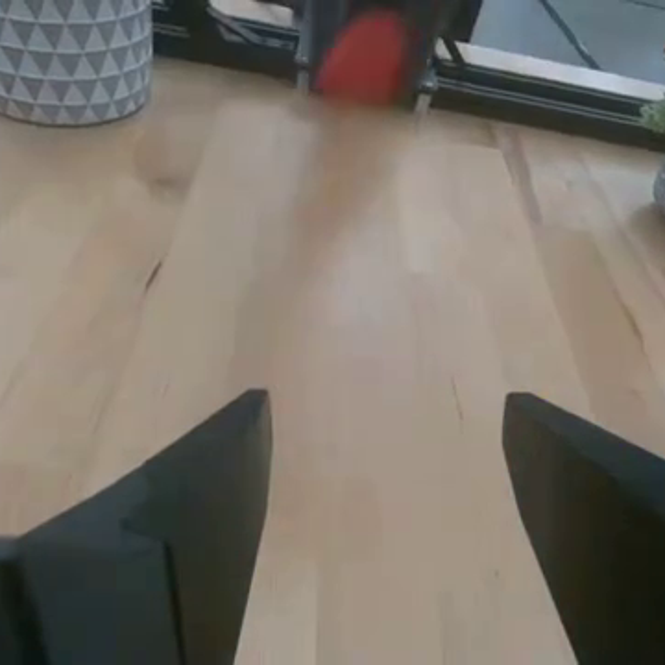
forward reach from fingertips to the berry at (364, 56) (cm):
9.2
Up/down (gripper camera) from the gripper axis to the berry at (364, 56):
up
